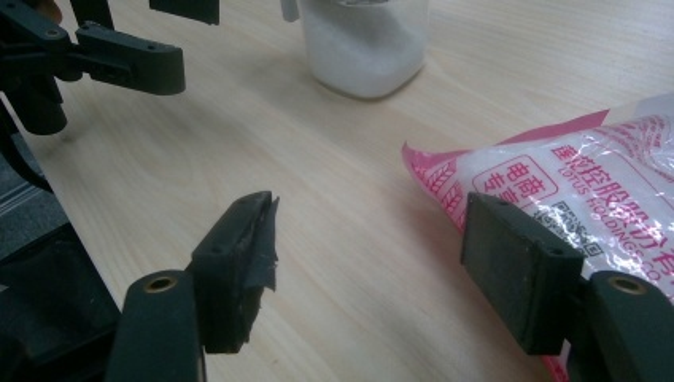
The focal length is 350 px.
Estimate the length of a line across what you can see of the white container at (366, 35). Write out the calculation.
Real size ≈ 8.1 cm
Edges: (307, 49), (425, 49)
Apparent size = 425 - 307 = 118 px
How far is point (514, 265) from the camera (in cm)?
6.9
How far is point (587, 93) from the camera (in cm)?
22.0
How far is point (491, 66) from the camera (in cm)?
24.7
